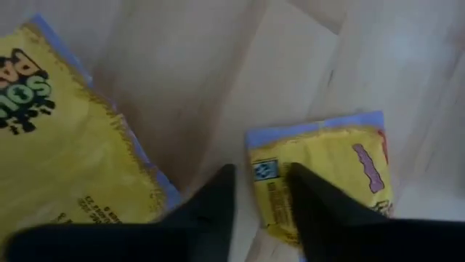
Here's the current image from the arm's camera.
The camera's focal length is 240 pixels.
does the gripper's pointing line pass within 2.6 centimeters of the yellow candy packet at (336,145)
nope

